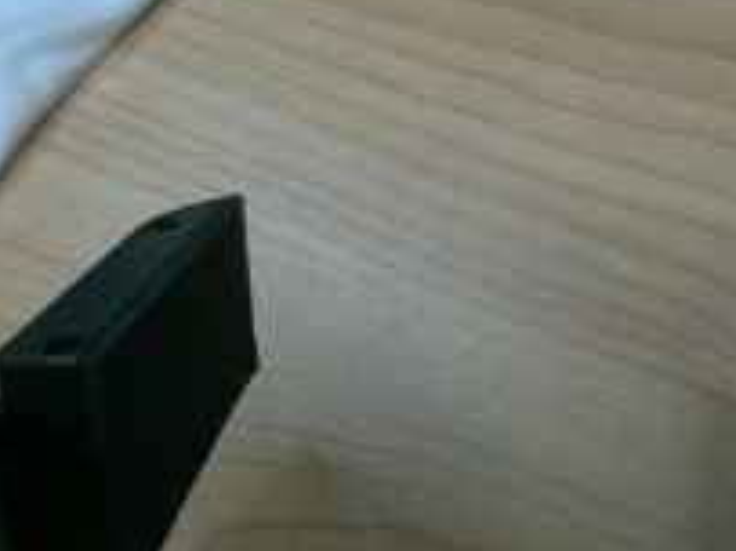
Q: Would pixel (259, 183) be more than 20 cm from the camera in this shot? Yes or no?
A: no
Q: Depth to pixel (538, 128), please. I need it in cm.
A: Around 13.8 cm.
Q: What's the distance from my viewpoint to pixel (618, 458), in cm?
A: I'd say 10.7 cm.
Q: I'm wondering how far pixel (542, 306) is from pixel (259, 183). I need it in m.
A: Approximately 0.053 m.
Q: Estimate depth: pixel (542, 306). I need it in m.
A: I'd say 0.120 m.
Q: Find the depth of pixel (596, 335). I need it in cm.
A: 11.7 cm from the camera.
